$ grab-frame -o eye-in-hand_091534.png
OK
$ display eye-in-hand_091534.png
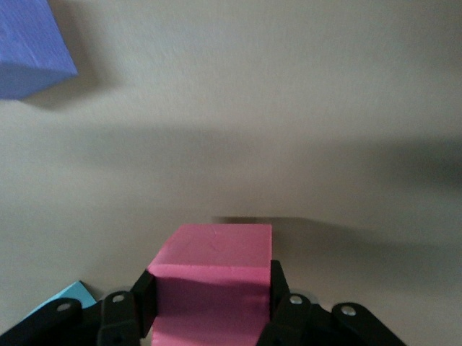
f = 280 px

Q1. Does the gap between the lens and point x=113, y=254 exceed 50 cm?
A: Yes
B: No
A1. B

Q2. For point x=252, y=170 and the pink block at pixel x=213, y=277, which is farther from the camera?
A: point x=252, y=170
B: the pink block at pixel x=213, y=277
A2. A

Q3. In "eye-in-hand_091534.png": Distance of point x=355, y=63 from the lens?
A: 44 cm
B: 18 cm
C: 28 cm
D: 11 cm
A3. B

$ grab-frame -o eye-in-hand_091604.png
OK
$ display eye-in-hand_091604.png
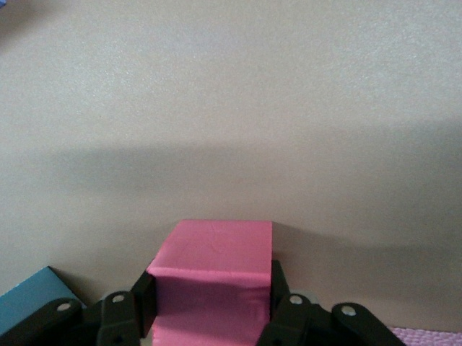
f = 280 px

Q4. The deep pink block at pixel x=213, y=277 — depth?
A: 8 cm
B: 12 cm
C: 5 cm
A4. B

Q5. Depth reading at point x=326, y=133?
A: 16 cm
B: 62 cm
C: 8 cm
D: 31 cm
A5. A

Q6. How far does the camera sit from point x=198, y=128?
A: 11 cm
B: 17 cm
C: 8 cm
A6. B

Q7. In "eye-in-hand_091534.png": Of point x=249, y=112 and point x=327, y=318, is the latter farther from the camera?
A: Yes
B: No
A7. B

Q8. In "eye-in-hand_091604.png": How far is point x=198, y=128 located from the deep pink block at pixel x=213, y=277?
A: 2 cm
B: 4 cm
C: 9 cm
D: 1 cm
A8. C

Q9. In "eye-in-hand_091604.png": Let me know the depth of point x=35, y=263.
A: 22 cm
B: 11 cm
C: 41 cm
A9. A

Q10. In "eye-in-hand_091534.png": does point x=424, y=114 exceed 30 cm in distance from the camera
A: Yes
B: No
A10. B

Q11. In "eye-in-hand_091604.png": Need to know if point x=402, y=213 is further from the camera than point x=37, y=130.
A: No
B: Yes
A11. A

